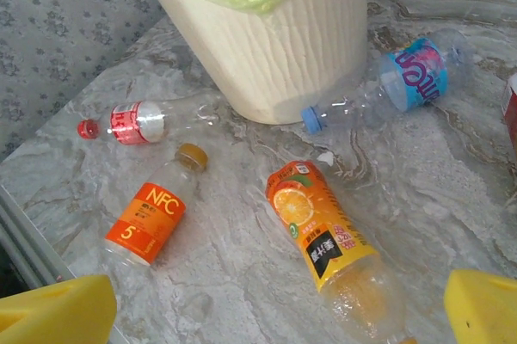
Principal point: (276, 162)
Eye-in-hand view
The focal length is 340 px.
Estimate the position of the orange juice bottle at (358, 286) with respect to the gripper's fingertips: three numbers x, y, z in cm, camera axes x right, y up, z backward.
(6.4, -6.4, -17.2)
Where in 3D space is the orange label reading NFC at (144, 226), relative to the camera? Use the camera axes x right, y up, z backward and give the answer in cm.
(-14.1, -6.9, -35.7)
